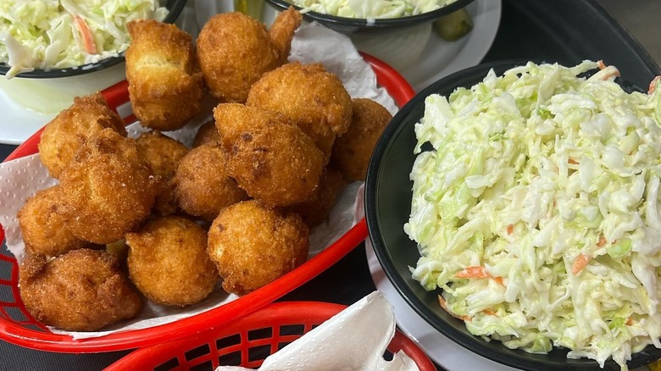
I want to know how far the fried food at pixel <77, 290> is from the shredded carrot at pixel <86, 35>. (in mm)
135 millimetres
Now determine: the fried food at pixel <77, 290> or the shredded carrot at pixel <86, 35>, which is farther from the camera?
the shredded carrot
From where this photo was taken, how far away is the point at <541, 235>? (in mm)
310 millimetres
